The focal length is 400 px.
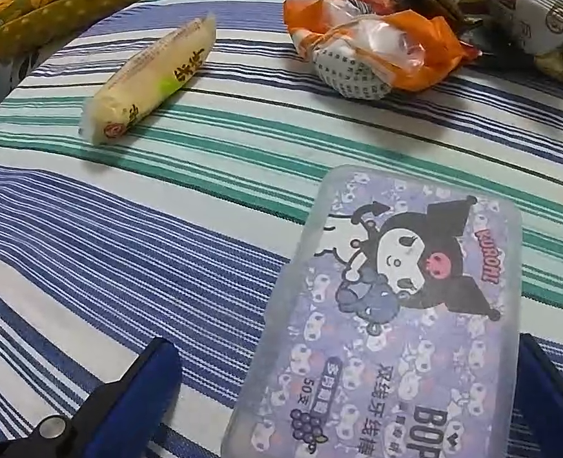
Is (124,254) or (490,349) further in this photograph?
(124,254)

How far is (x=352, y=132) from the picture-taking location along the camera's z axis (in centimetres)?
16.9

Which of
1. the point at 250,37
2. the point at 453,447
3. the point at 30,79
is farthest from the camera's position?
the point at 30,79

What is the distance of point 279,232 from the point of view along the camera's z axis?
0.464 ft

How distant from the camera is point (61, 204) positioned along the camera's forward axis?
0.549 feet

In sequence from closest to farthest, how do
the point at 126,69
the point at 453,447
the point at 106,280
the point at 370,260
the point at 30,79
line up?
the point at 453,447
the point at 370,260
the point at 106,280
the point at 126,69
the point at 30,79

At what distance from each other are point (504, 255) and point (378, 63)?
93mm

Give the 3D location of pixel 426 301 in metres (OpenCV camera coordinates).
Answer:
(0.032, 0.017, 0.084)

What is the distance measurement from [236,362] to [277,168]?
0.08 metres

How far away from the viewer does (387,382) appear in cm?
7.4

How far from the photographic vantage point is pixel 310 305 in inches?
3.45

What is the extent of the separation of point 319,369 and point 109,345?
8.1cm

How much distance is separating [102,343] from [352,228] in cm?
9.3

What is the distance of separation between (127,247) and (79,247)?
0.03 m

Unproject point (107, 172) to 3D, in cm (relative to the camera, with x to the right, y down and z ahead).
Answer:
(-8.4, -2.6, 17.5)

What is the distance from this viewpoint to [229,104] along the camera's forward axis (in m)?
0.19

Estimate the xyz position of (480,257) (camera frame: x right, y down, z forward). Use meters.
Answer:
(0.049, 0.007, 0.089)

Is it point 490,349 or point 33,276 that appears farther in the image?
point 33,276

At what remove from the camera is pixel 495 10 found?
0.17m

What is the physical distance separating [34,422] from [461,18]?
0.25 m

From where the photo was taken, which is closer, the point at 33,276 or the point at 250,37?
the point at 33,276

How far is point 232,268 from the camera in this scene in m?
0.14

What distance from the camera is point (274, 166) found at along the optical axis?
0.16m
